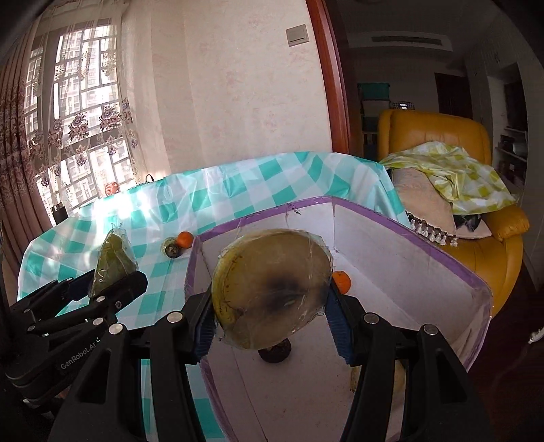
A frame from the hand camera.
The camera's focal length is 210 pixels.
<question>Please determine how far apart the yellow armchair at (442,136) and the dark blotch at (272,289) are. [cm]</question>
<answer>My estimate is 134.7 cm.</answer>
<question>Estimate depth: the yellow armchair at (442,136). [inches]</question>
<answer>Close to 32.8 in.</answer>
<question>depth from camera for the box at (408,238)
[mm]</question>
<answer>The camera is 225 mm from the box at (408,238).</answer>
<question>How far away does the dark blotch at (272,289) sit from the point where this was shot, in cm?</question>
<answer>The camera is 8.6 cm from the dark blotch at (272,289).</answer>
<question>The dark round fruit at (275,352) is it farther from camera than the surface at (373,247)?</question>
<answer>No.</answer>
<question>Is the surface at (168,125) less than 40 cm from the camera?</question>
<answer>No.</answer>
